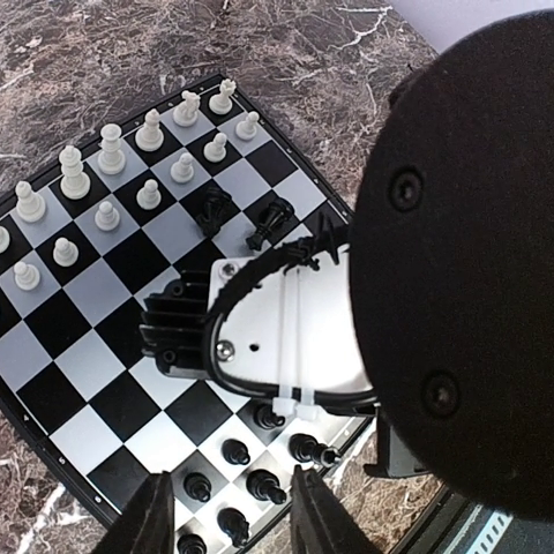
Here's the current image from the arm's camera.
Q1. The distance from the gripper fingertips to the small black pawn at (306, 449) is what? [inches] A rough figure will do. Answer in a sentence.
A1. The gap from the gripper tips to the small black pawn at (306, 449) is around 6 in.

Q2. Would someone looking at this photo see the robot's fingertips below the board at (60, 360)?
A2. Yes.

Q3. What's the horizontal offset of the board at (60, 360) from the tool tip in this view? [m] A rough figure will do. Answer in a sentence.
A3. The side-to-side move that centers the gripper on the board at (60, 360) is 0.10 m left.

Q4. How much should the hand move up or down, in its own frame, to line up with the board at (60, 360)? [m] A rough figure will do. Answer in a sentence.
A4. The up/down offset of the board at (60, 360) from the tool axis, in the end effector's frame, is 0.05 m down.

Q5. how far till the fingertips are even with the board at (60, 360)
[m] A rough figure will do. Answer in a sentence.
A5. Ignoring sideways offset, the board at (60, 360) is ahead of the fingertips along the gripper's axis by 0.12 m.

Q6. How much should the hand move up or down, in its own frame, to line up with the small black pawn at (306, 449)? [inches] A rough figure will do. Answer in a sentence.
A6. The up/down offset of the small black pawn at (306, 449) from the tool axis, in the gripper's own frame, is 4 in down.

